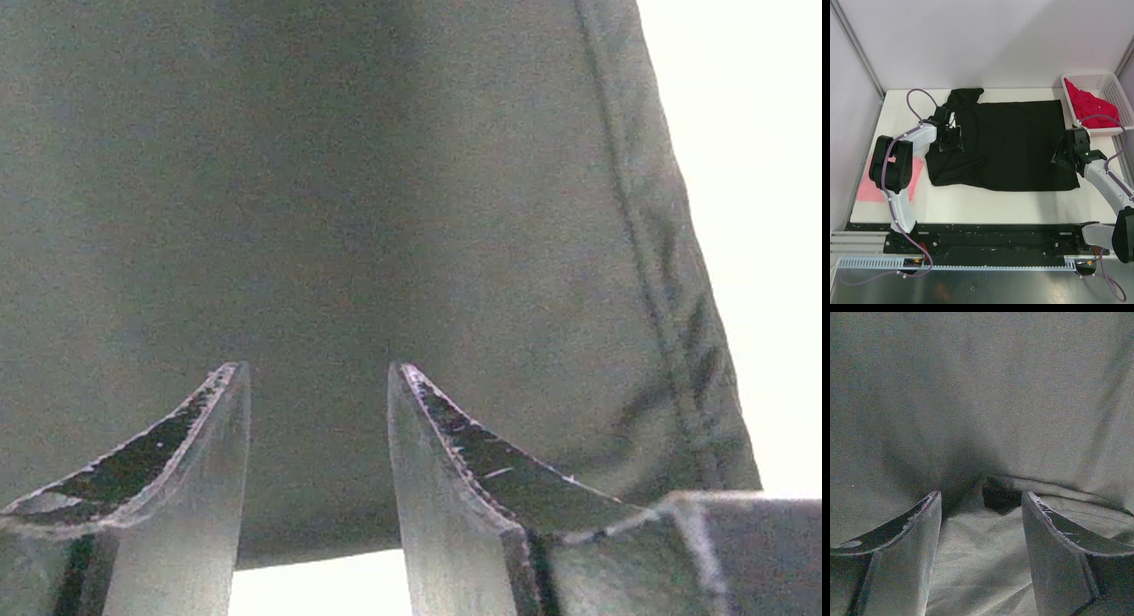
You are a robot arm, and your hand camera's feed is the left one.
The hem at (655, 264): still ahead of the fingertips after they advance 10 centimeters in the direction they face? Format: JSON
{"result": false}

For alignment with the hem at (655, 264), is a left correction of the hand required? Format: JSON
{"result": false}

